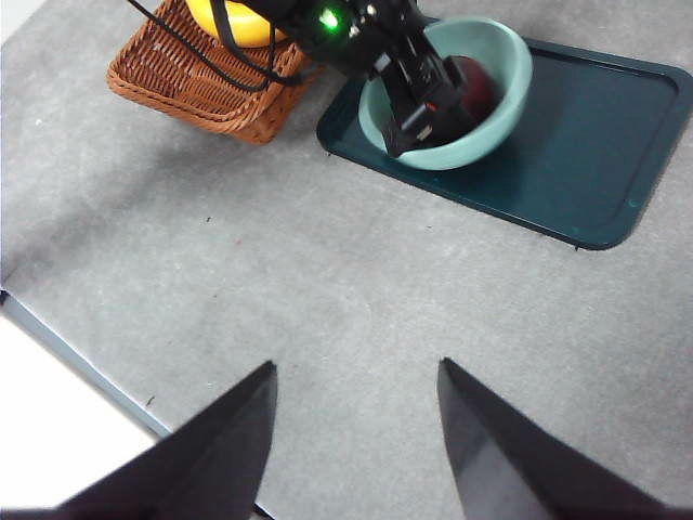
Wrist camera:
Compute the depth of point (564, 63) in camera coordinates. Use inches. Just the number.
15.8
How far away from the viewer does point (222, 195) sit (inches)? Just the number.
17.6
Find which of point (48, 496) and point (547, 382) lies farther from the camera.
point (48, 496)
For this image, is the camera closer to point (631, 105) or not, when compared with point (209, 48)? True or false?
true
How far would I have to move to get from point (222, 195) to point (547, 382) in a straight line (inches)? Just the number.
12.2
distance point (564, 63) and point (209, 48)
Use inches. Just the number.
14.0
